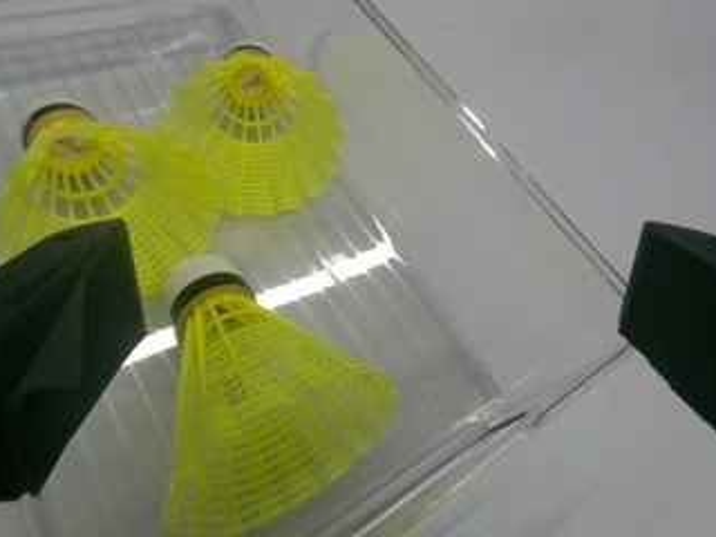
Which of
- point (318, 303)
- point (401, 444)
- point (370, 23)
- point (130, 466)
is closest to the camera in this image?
point (130, 466)

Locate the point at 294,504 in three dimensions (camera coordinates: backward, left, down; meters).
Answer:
(-0.150, 0.020, 0.073)

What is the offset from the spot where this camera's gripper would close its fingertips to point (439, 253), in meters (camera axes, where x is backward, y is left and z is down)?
(-0.107, -0.031, -0.002)

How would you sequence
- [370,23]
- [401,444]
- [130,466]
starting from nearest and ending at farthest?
[130,466] → [401,444] → [370,23]

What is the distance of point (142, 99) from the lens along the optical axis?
22.4 cm

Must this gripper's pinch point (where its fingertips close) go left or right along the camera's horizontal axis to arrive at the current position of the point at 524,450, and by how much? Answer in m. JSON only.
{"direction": "right", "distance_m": 0.056}

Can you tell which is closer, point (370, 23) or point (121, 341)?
point (121, 341)

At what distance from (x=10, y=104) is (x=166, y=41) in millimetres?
79

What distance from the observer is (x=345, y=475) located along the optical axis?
0.526 feet

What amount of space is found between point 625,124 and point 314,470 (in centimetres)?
27.7

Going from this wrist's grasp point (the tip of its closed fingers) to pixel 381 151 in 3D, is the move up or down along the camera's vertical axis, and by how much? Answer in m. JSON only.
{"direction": "up", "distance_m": 0.053}

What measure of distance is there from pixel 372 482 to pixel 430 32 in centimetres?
26.3

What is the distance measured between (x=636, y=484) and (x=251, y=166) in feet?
0.637

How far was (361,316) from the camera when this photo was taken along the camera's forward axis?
19.2 centimetres

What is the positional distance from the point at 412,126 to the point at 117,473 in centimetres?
20.1

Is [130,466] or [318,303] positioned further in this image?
[318,303]

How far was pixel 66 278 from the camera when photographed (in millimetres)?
67

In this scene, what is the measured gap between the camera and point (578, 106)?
0.974 ft

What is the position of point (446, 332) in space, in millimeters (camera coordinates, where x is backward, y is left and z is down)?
(-196, -36, 26)

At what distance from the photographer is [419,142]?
0.817 ft

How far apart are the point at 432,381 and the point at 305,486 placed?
0.201 ft

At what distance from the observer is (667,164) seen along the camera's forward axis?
11.28 inches

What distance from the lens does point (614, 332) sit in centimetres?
21.5

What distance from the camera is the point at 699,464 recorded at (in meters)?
0.191

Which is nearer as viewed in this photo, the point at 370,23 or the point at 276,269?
the point at 276,269

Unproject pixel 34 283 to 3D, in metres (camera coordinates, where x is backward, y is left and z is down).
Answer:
(-0.063, 0.042, 0.002)

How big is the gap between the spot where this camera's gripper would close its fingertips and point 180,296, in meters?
0.077
